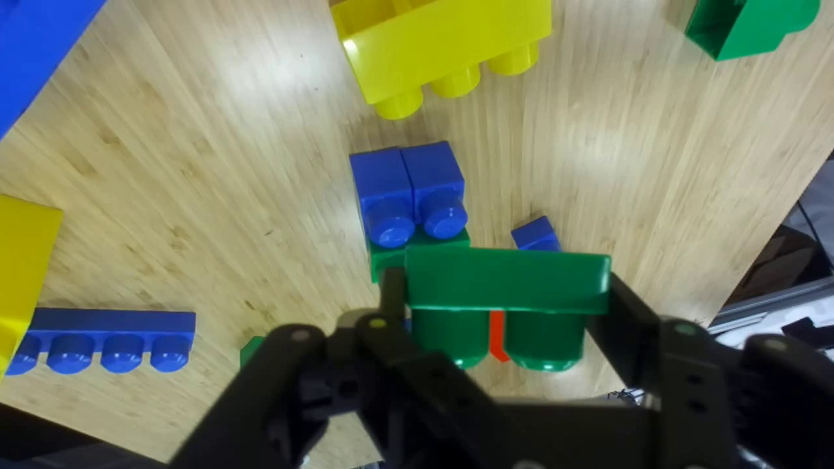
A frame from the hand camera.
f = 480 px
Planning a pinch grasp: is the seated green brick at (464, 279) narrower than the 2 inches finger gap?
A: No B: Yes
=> B: Yes
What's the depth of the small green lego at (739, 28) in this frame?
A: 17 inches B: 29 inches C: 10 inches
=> C: 10 inches
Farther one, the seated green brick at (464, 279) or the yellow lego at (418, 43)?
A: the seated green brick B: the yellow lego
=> B: the yellow lego
